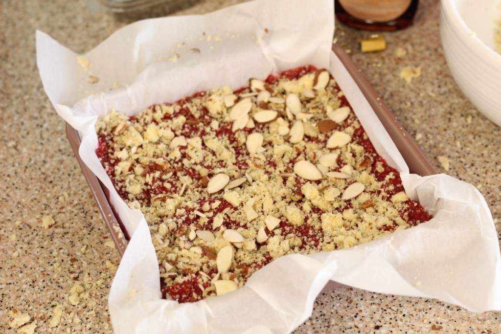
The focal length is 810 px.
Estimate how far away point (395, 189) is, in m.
0.543
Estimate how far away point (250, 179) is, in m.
0.556
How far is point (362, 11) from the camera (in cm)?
65.5
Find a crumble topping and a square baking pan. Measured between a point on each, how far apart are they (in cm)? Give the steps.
Crumble topping: pixel (251, 179), depth ≈ 55.7 cm
Square baking pan: pixel (367, 90), depth ≈ 58.8 cm
Offset in the image plane ≈ 10.6 cm
Depth offset = 58.8 - 55.7 = 3.1 cm
Straight-line distance = √(offset in the image plane² + depth offset²) = √(10.6² + 3.1²) = 11.0 cm
